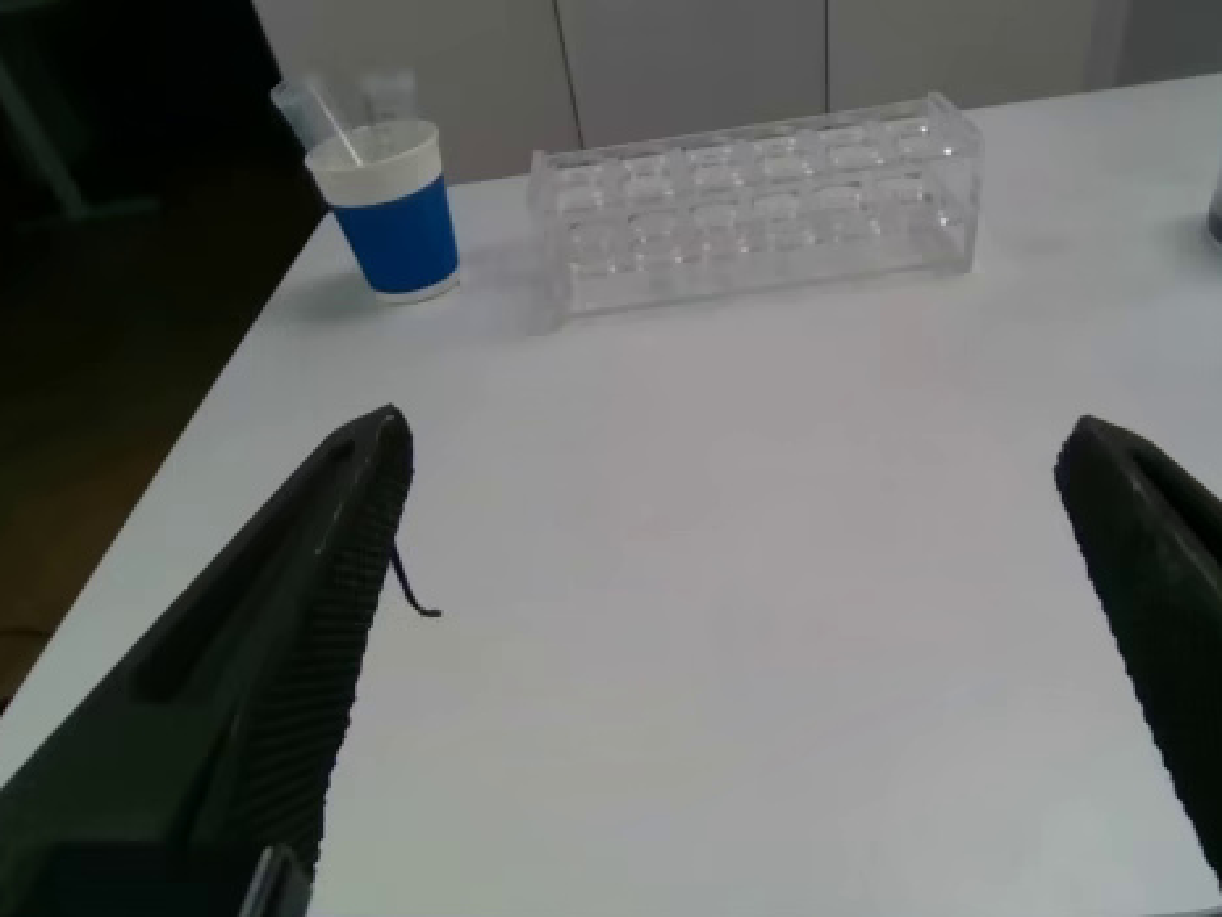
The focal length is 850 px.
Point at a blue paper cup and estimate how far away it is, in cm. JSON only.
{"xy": [387, 193], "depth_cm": 48.1}
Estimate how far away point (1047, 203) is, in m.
0.512
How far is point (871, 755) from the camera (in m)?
0.265
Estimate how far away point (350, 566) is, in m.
0.094
